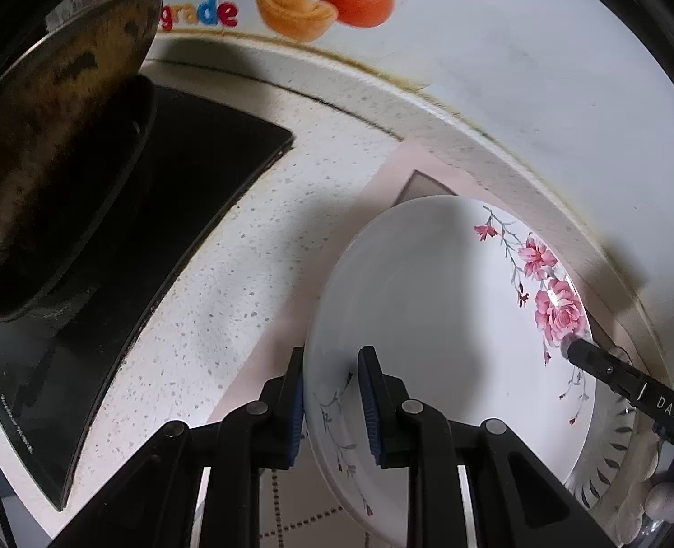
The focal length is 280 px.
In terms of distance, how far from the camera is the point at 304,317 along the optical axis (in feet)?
0.526

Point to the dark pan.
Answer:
[59,124]

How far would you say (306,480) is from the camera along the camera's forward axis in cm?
12.8

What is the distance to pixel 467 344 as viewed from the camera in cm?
15.2

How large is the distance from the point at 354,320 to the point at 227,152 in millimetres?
158

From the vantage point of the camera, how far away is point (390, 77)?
18.7 centimetres

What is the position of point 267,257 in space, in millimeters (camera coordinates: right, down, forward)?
(-43, -10, 168)

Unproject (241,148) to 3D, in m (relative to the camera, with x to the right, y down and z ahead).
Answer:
(-0.073, -0.097, 0.189)

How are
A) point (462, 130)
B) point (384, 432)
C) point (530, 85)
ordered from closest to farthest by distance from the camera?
point (384, 432) < point (530, 85) < point (462, 130)

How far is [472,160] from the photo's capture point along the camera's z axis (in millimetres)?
206

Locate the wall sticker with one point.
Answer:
(284, 16)

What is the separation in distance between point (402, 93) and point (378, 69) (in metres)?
0.031

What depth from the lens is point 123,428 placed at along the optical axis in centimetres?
11.6

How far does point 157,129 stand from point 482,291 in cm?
28.7

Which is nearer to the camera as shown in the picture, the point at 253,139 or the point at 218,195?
the point at 218,195

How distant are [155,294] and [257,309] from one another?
0.067 meters

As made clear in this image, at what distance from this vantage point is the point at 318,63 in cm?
19.2

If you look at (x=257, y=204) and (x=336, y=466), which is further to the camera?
(x=257, y=204)

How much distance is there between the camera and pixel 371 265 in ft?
0.428
